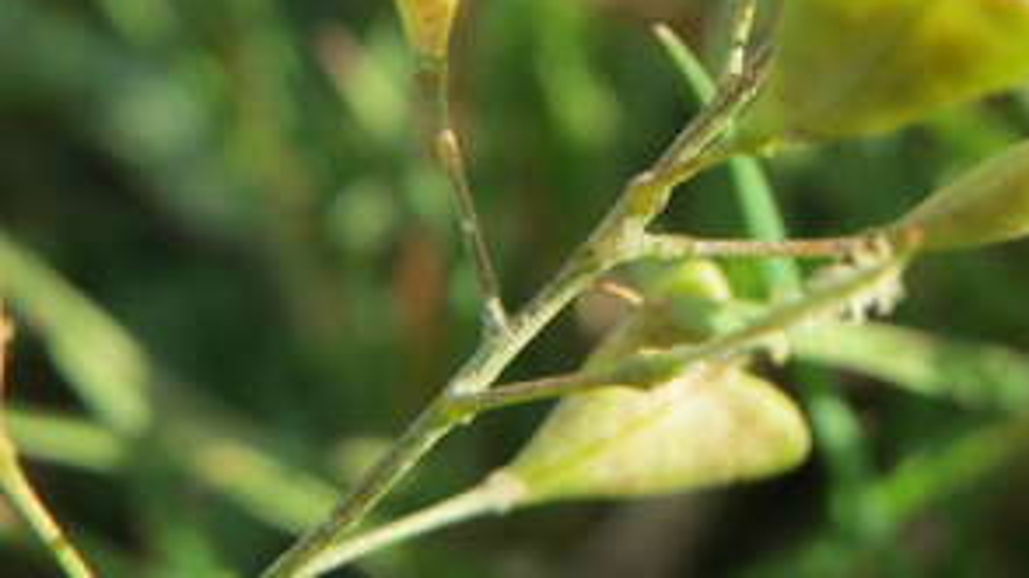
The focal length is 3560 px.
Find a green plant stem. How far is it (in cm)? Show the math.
Pixel: (698, 352)
Edge pixels: (460, 418), (901, 271)
Apparent span = √((901 - 460)² + (418 - 271)²) = 465 px
Physical span ≈ 1.0 cm
Depth = focal length × physical span / apparent span = 3560 × 1.0 / 465 = 7.7 cm
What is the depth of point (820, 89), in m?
0.08
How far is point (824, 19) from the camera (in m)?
0.07
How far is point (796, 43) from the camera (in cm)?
7.7
